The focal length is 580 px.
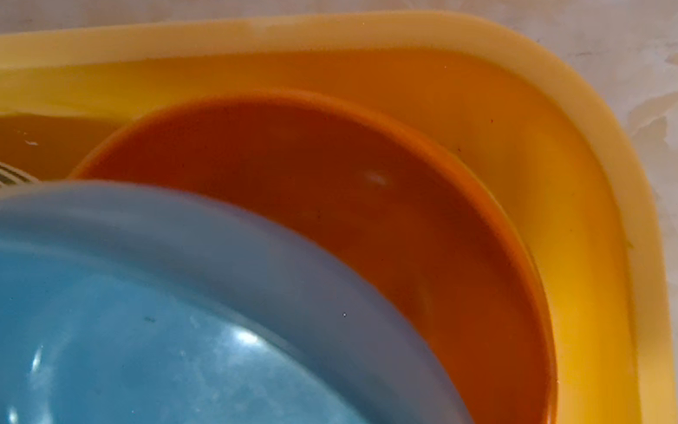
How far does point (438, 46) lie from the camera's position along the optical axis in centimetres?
11.8

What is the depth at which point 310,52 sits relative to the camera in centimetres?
13.0

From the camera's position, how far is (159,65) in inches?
5.77

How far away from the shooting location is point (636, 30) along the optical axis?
16.6cm

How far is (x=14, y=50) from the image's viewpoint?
0.156 m

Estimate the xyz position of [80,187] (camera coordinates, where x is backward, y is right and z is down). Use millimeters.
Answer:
(-88, -32, -3)

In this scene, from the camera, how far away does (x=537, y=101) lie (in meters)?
0.115

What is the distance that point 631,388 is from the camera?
114 millimetres

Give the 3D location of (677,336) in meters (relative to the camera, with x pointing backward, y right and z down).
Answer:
(-0.169, 0.108, 0.038)

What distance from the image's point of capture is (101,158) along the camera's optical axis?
0.422ft
